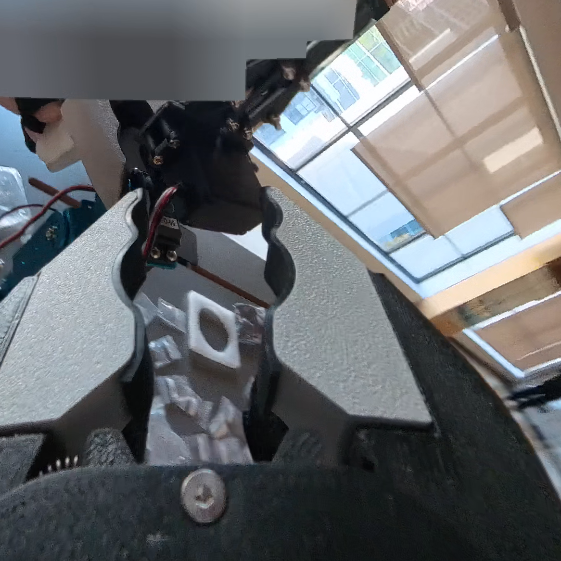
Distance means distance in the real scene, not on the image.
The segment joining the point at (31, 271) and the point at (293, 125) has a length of 433 cm.
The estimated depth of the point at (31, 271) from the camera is 20 cm.
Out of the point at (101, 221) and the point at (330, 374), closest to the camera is the point at (330, 374).
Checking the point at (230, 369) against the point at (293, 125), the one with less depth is the point at (230, 369).
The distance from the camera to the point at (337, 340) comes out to 8 cm.
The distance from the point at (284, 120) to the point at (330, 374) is 438 cm.
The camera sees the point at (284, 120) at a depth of 408 cm.
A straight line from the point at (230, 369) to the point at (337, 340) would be 68 cm long.
